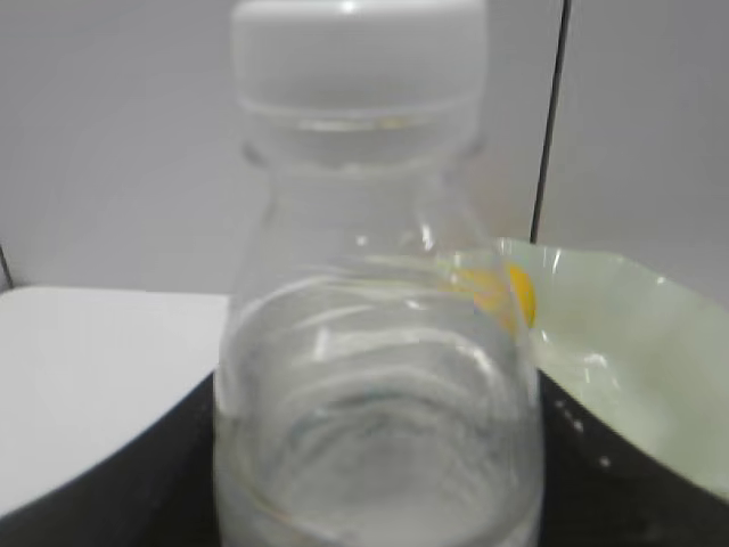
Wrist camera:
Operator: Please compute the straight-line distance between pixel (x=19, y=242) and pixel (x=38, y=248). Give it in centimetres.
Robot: Around 1.4 centimeters
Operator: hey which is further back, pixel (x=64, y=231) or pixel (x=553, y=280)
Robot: Pixel (x=64, y=231)
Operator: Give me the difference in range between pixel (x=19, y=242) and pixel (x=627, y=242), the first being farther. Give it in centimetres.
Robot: Around 5.8 centimeters
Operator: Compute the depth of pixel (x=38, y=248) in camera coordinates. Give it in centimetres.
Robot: Around 43.2 centimeters
